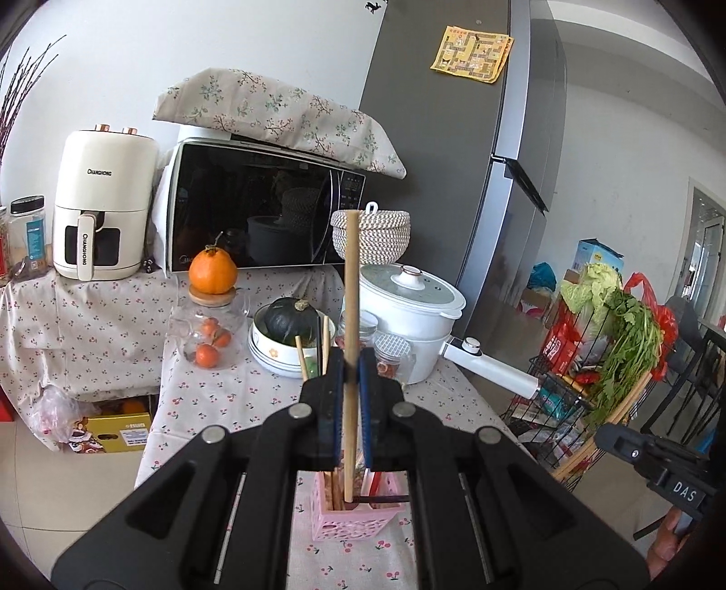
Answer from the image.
How distant is the spot at pixel (562, 329) from the spot at pixel (417, 420)?
[A] 32.2 centimetres
[B] 102.1 centimetres
[C] 57.3 centimetres
C

Okay, the spot at pixel (562, 329) versus the spot at pixel (417, 420): which one's closer to the camera?
[A] the spot at pixel (562, 329)
[B] the spot at pixel (417, 420)
B

Estimate how far the spot at pixel (463, 313) lies from the spot at pixel (286, 391) in the physical scene.
[A] 26.1 centimetres
[B] 49.8 centimetres
B

Find the distance between the spot at pixel (286, 391) and the camera.
[A] 42.8 centimetres
[B] 74.3 centimetres
A

Depth comparison between the spot at pixel (383, 448) and the spot at pixel (337, 480): which is farther?
[A] the spot at pixel (383, 448)
[B] the spot at pixel (337, 480)
B

